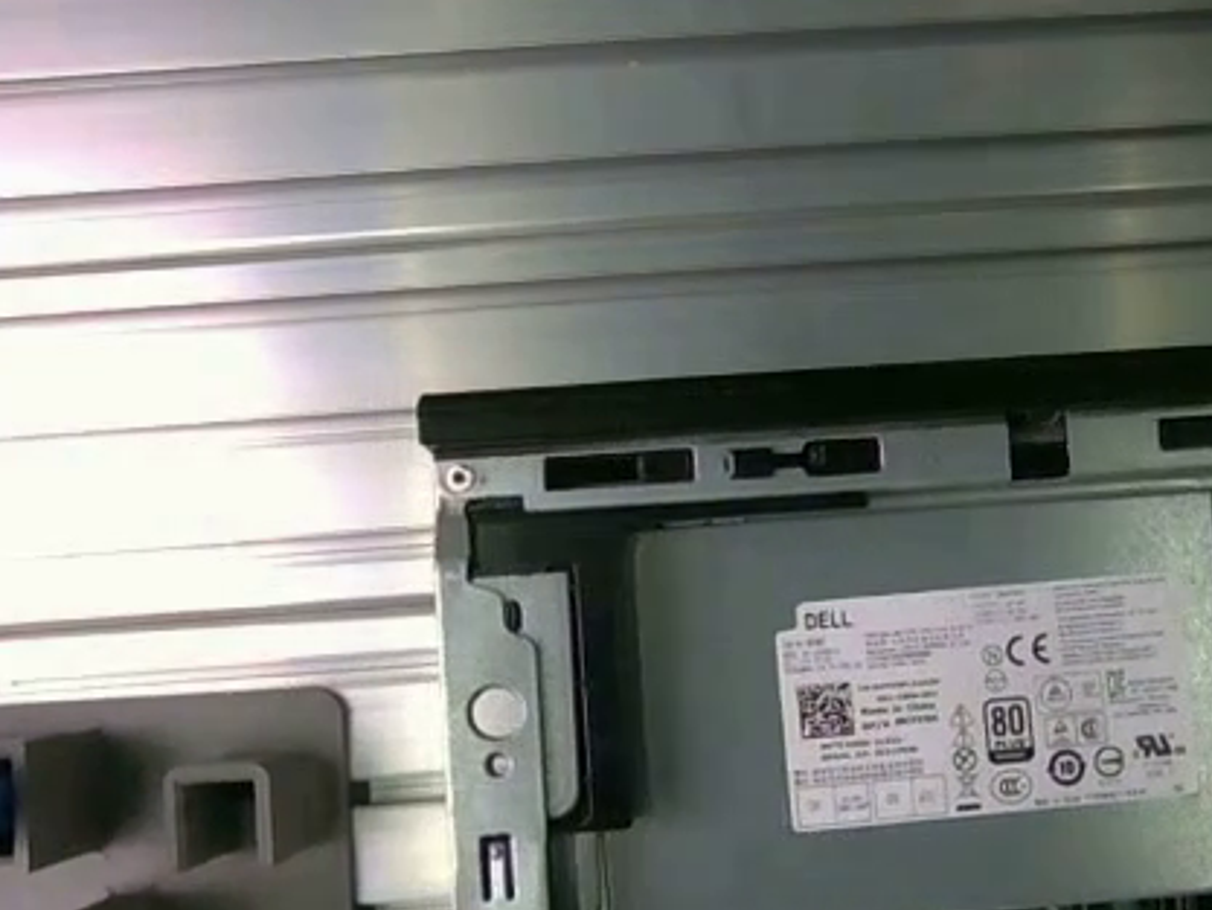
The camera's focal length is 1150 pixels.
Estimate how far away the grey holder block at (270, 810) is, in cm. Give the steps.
Physical span ~ 5.1 cm
Edges: (166, 820), (331, 805)
Span in pixels = sqrt((331 - 166)**2 + (820 - 805)**2) = 166 px
Distance from the camera = focal length * physical span / span in pixels = 1150 * 5.1 / 166 = 35.3 cm
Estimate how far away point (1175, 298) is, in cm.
38.4
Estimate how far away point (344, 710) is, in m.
0.370
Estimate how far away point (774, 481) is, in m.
0.207
